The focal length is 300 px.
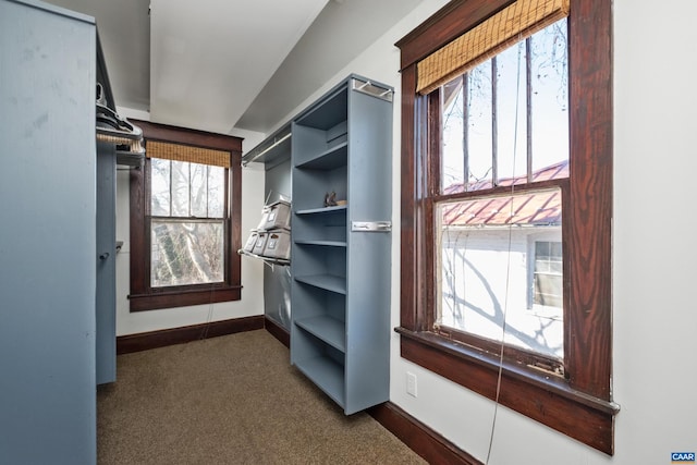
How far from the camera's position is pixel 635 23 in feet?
3.22

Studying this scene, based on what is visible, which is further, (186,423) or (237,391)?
(237,391)

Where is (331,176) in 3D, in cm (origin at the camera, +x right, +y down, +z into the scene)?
(-14, -48, 258)

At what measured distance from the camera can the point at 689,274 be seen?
2.87 feet

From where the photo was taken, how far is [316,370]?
2236 mm

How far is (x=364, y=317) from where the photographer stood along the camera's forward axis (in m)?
1.80

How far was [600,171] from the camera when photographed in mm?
1036

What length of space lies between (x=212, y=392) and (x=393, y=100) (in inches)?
96.4

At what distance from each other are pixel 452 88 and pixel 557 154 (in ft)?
2.36

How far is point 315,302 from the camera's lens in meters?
2.53

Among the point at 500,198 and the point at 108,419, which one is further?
the point at 108,419

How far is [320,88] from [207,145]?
1.58m

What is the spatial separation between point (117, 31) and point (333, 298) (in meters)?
2.39

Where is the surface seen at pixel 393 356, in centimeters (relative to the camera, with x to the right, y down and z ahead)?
(28, 78, 188)

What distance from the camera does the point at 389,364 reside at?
190cm

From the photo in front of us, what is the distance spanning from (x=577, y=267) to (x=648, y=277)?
0.60 ft

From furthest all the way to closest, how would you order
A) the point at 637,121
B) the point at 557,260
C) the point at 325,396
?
the point at 325,396 → the point at 557,260 → the point at 637,121

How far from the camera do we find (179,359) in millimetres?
2852

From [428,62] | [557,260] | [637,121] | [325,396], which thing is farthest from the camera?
[325,396]

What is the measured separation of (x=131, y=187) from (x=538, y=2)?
11.8 ft

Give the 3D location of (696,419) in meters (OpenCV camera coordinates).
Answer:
(1.00, 0.54, 0.86)

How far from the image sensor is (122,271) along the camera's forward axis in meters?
3.10

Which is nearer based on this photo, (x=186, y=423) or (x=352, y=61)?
(x=186, y=423)
